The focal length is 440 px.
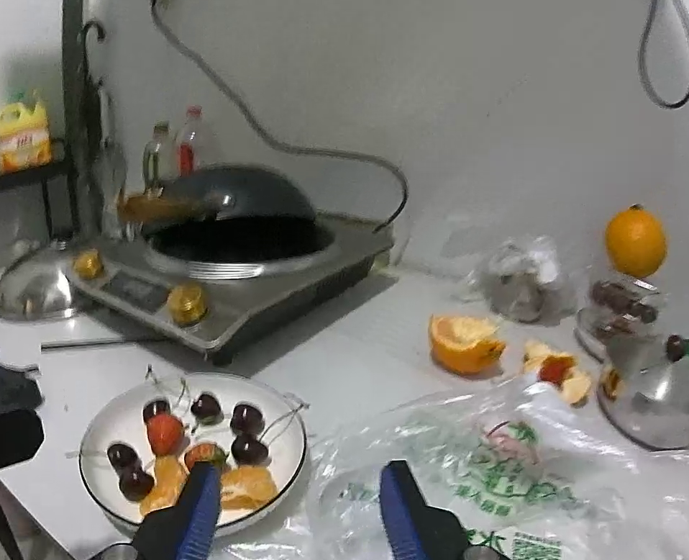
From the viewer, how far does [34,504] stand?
0.26 meters

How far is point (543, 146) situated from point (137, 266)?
0.63 meters

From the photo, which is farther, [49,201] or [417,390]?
[49,201]

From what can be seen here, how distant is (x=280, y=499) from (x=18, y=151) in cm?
110.6

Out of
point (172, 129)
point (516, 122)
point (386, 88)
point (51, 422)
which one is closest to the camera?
point (51, 422)

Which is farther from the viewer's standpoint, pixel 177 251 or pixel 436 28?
pixel 436 28

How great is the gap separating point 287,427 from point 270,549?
11.4cm

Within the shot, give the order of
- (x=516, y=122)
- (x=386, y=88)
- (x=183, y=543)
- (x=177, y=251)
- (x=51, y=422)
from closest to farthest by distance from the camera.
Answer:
(x=183, y=543), (x=51, y=422), (x=177, y=251), (x=516, y=122), (x=386, y=88)

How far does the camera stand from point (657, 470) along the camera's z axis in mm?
342

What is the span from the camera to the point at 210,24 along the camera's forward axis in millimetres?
828

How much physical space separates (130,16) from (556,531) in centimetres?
129.5

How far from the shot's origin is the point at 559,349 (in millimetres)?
572

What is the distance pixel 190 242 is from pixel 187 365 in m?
0.19

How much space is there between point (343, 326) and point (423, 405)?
0.841ft

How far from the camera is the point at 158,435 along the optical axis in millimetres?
310

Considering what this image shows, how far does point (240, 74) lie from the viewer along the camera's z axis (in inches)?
32.95

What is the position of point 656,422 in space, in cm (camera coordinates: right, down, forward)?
(33.3, 12.9, 36.4)

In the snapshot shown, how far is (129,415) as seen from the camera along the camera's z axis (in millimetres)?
350

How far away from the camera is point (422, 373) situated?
0.49 meters

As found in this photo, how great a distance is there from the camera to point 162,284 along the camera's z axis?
1.604 feet

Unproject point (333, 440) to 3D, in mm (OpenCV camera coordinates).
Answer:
(-8, 128, 340)

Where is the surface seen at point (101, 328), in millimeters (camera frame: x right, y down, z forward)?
(-327, 57, 535)

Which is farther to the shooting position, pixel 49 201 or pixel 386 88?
pixel 49 201
